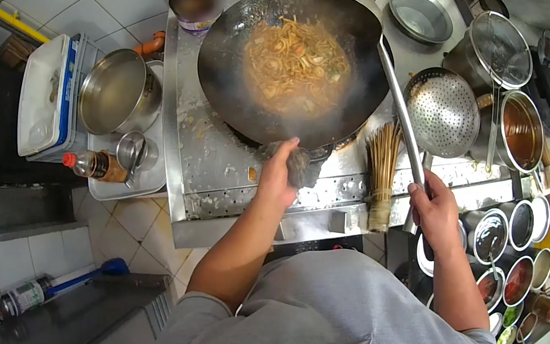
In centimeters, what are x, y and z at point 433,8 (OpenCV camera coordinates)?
(55.7, -60.0, 65.2)

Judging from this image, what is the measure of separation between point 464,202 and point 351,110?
1.557ft

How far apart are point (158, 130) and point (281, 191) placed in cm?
51.6

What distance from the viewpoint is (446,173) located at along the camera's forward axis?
65.4cm

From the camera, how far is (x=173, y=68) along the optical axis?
718 mm

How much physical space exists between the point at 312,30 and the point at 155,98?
494 millimetres

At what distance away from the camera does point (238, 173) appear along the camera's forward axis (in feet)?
2.302

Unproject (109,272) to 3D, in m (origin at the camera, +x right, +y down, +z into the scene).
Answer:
(-1.095, 0.636, 1.336)

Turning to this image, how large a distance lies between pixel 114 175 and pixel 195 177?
25.8 cm

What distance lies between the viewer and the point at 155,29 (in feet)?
3.971

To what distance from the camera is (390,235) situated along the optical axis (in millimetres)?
937

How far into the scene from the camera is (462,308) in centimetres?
27.7

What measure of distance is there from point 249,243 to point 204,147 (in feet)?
1.258

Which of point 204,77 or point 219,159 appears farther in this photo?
point 219,159

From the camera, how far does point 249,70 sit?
1.998 feet

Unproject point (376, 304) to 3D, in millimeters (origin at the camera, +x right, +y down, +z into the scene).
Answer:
(122, 160, 263)

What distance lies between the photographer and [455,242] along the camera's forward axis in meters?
0.314

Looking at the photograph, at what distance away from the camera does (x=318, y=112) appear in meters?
0.591

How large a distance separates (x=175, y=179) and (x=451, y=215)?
2.181ft
